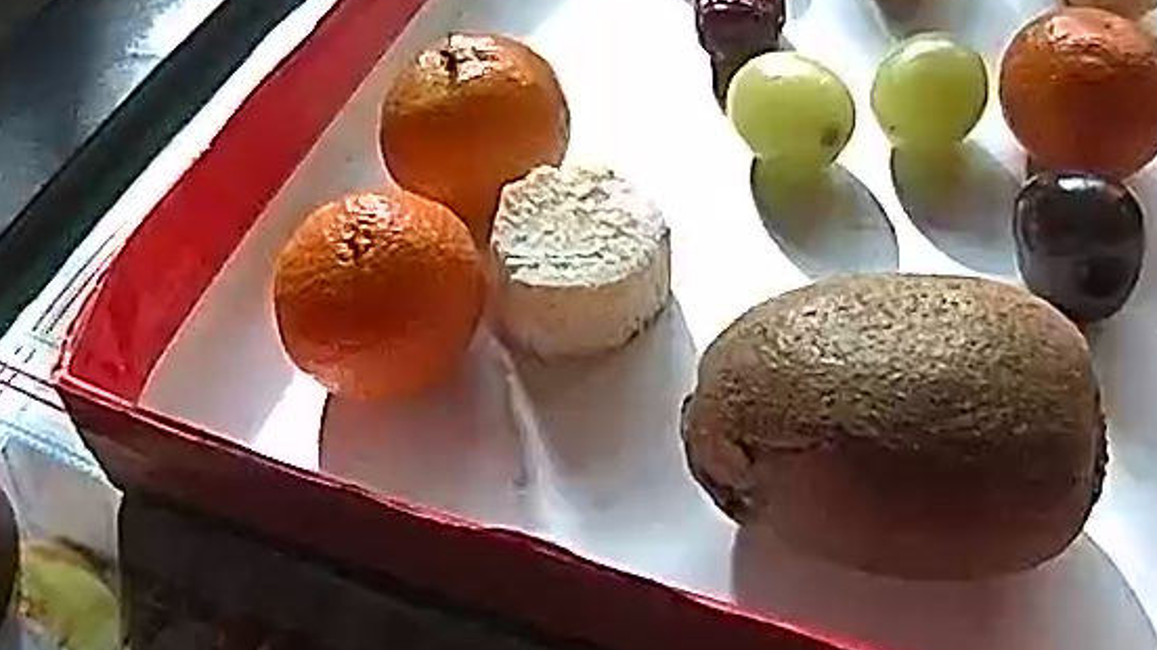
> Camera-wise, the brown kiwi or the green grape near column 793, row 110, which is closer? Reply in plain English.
Going with the brown kiwi.
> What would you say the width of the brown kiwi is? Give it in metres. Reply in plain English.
My estimate is 0.043 m.
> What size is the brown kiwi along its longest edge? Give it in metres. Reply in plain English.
Around 0.061 m long.
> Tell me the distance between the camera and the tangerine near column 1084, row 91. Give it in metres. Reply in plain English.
0.234 m or so.
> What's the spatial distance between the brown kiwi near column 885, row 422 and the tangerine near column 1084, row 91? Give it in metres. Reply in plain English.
My estimate is 0.101 m.
